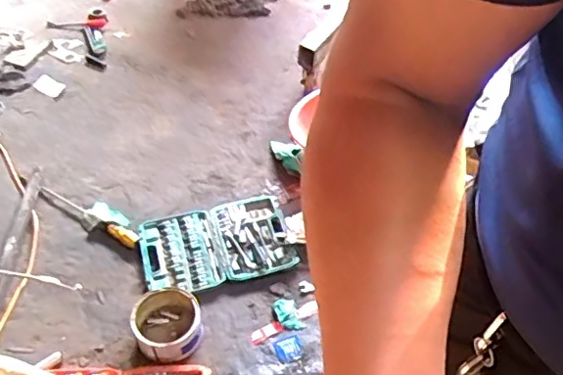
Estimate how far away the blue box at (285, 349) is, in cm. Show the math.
Edge pixels: (275, 354), (301, 344)
Physical size ≈ 7.0 cm
Size in the image = √((301 − 275)² + (354 − 344)²) = 28 px
Focal length ≈ 580 px
Distance from the camera = focal length × physical size ÷ size in the image = 580 × 7.0 ÷ 28 = 145.0 cm
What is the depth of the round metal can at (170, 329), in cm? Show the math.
Edge pixels: (167, 287), (167, 362)
Physical size ≈ 18.0 cm
Size in the image = 362 − 287 = 75 px
Distance from the camera = focal length × physical size ÷ size in the image = 580 × 18.0 ÷ 75 = 139.2 cm
